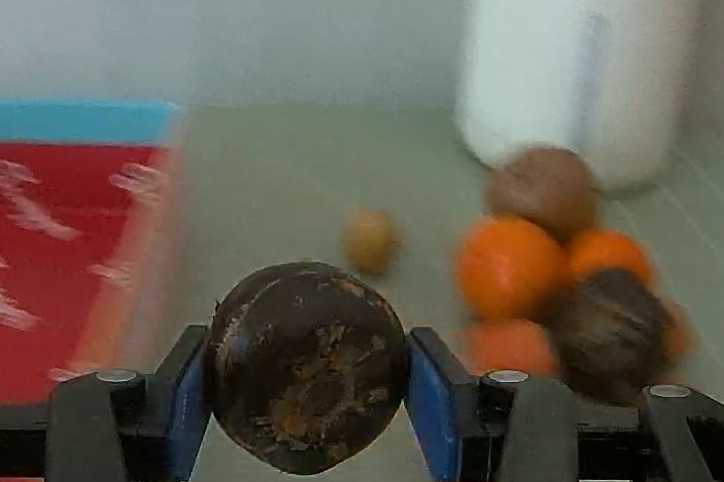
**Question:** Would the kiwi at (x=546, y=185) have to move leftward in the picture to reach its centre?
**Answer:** Yes.

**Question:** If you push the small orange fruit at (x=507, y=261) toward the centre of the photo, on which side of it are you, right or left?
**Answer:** Right.

